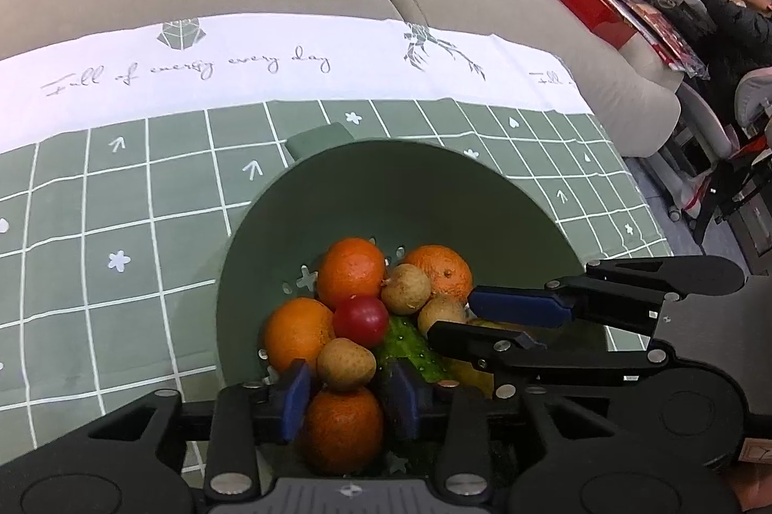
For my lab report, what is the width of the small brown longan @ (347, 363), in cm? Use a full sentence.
The physical width of the small brown longan @ (347, 363) comes out to 2.6 centimeters.
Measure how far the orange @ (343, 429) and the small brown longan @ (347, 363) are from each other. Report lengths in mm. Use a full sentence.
The real-world distance between the orange @ (343, 429) and the small brown longan @ (347, 363) is approximately 30 millimeters.
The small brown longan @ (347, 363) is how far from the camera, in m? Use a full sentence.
Along the camera's viewing axis, the small brown longan @ (347, 363) is 0.174 meters out.
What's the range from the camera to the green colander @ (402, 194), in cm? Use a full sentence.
The green colander @ (402, 194) lies at roughly 22.7 centimeters from the camera.
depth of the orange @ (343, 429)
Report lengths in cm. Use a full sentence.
From where the picture was taken, the orange @ (343, 429) is about 16.8 centimeters away.
